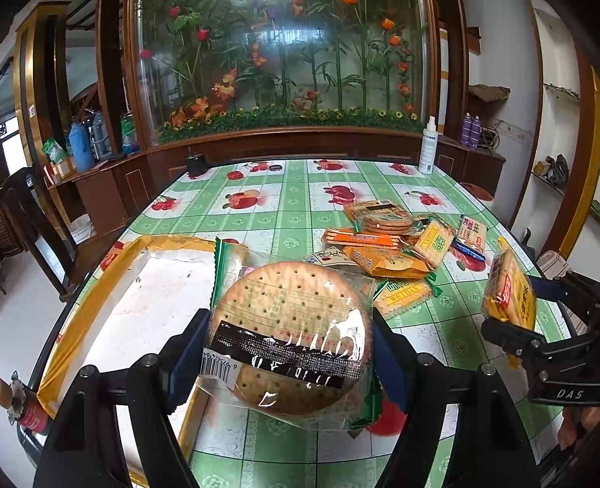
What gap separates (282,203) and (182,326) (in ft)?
0.98

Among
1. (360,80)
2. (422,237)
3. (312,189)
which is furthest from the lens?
(360,80)

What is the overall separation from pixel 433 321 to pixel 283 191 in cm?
38.8

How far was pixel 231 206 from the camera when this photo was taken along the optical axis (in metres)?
0.46

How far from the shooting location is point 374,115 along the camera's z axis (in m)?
1.23

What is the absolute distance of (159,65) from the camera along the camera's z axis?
36.22 inches

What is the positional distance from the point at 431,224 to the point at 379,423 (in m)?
0.29

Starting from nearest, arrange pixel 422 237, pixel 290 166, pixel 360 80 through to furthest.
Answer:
pixel 422 237, pixel 290 166, pixel 360 80

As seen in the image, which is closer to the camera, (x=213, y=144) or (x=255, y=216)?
(x=255, y=216)

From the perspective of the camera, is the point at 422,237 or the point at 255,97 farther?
the point at 255,97

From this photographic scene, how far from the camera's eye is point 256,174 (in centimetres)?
59.9

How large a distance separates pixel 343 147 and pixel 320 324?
1340 mm

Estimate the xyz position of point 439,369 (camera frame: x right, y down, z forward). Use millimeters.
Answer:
(49, 43, 64)

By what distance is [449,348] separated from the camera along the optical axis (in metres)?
0.21

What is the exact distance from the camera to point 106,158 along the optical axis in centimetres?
111.8

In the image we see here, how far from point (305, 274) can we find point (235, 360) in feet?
0.17

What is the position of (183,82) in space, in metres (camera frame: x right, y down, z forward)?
(-0.653, -0.938, 1.016)

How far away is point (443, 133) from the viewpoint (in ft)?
4.37

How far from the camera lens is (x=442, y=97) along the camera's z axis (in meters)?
1.16

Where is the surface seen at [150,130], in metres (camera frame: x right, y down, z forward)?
(-0.928, -0.724, 1.155)

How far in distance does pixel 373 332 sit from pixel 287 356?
0.04m

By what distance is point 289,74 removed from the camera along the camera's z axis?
3.534ft

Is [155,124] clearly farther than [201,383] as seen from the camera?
Yes
